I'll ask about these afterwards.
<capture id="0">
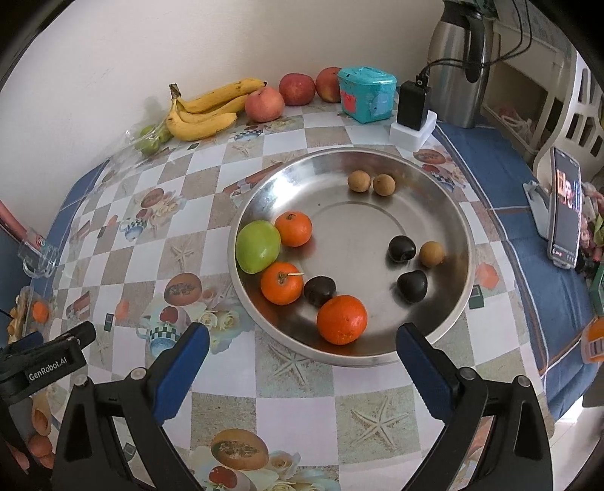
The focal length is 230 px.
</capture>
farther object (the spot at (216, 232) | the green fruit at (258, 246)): the spot at (216, 232)
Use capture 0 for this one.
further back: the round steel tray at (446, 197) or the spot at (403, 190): the spot at (403, 190)
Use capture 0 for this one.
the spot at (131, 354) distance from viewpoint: 199 mm
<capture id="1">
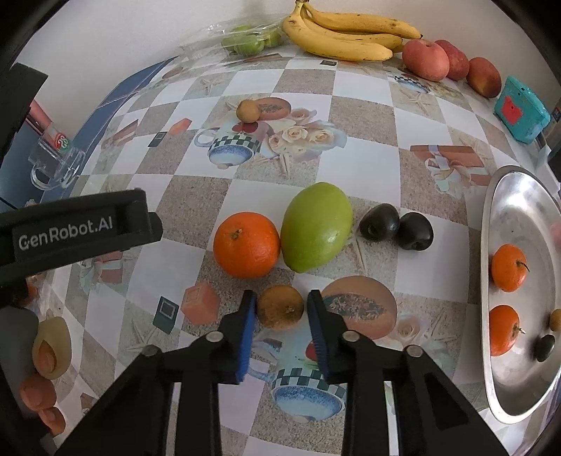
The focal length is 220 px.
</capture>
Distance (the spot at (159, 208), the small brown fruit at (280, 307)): 142 mm
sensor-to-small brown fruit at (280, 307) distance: 106 mm
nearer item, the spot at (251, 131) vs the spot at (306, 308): the spot at (306, 308)
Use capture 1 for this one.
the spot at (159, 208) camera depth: 171 mm
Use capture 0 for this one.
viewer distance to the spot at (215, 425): 158 mm
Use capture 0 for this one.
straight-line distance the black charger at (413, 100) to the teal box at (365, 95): 83 mm
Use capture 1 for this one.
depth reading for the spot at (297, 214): 114 mm
